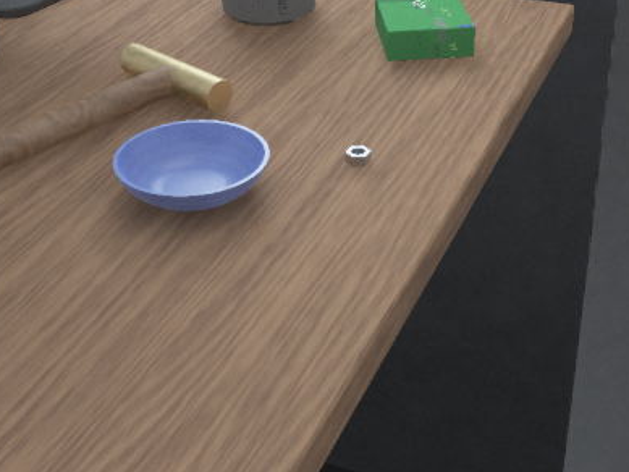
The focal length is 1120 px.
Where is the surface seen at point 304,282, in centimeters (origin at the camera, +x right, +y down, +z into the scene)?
(-0.6, 2.8, 69.3)

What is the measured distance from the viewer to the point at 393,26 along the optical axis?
95.4 centimetres

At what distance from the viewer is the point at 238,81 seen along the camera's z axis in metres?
0.935

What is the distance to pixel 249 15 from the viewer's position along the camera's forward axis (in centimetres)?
102.4

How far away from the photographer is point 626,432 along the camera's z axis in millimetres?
1901

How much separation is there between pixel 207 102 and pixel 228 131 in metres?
0.073

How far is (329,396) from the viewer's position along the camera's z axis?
0.605m

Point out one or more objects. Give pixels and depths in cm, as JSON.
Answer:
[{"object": "box", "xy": [424, 26], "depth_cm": 95.3}, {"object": "bowl", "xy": [191, 164], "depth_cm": 81.0}]

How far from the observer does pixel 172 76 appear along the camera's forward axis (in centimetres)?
89.8

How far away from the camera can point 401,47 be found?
95.5cm

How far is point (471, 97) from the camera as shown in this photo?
89.9cm

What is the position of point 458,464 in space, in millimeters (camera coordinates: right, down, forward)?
(222, 352, 1744)
